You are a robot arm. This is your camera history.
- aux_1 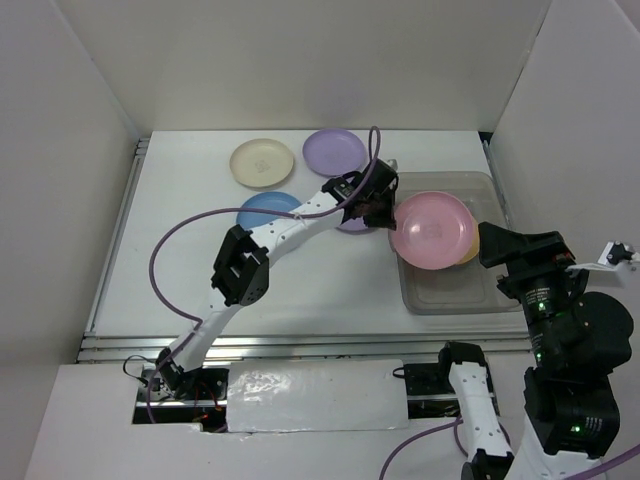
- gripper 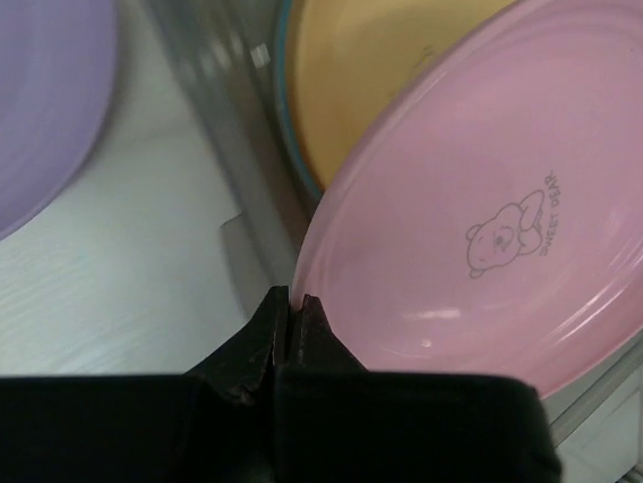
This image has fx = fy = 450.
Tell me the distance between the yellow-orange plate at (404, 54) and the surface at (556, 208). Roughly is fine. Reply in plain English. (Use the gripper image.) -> A string stretched from the yellow-orange plate at (404, 54) to the surface at (556, 208) would measure 123 millimetres.
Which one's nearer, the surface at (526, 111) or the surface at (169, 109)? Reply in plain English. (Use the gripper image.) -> When the surface at (526, 111) and the surface at (169, 109) are compared by distance to the camera, the closer is the surface at (526, 111).
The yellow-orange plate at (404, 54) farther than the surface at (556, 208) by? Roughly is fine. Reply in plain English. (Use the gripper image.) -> The distance from the camera to the yellow-orange plate at (404, 54) exceeds that to the surface at (556, 208) by 68 millimetres.
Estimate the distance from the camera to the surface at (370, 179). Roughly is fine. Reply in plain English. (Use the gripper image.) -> The camera sees the surface at (370, 179) at a depth of 135 millimetres.
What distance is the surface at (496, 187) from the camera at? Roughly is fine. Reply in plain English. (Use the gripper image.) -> The surface at (496, 187) lies at roughly 162 millimetres from the camera.
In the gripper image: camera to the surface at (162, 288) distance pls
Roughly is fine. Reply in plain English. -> The image puts the surface at (162, 288) at a depth of 237 millimetres.
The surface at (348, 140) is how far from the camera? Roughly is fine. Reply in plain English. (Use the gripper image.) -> The surface at (348, 140) has a depth from the camera of 243 millimetres.
